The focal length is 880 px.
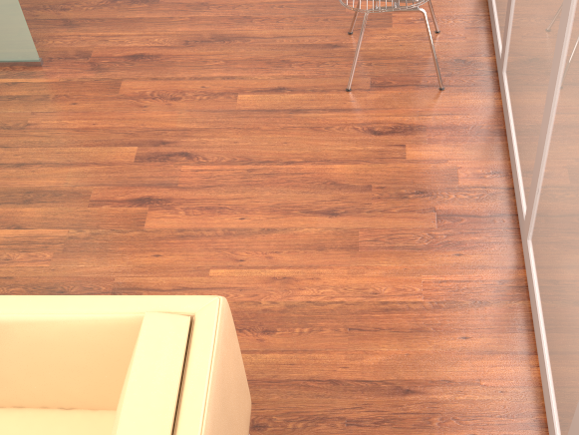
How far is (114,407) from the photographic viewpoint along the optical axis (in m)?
2.66

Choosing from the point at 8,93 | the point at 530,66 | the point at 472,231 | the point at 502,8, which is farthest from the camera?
the point at 8,93

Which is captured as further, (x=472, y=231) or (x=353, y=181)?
(x=353, y=181)

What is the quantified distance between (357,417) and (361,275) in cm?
63

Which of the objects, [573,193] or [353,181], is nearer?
[573,193]

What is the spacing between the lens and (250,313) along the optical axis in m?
3.36

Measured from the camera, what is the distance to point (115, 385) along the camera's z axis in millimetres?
2593

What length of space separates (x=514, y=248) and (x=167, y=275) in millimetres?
1385

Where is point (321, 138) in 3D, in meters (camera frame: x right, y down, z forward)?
(0.15, -0.36, 3.99)

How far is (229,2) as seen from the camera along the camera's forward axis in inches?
188

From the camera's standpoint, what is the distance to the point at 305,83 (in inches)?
168

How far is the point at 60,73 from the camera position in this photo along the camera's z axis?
4464 millimetres

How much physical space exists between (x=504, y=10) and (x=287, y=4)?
4.08 feet

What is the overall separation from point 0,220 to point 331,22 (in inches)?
76.1

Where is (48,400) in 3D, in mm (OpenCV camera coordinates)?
(-720, 548, 2662)

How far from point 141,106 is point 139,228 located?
0.79m

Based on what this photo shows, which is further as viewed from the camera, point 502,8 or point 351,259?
point 502,8

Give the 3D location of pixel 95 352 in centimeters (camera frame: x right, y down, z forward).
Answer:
(-55, 38, 250)

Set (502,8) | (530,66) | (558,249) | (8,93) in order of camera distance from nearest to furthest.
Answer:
(558,249)
(530,66)
(502,8)
(8,93)

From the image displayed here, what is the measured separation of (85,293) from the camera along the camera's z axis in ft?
11.5

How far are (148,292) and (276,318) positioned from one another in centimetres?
53

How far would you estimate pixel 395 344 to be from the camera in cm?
321

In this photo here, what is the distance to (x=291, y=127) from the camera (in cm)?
406
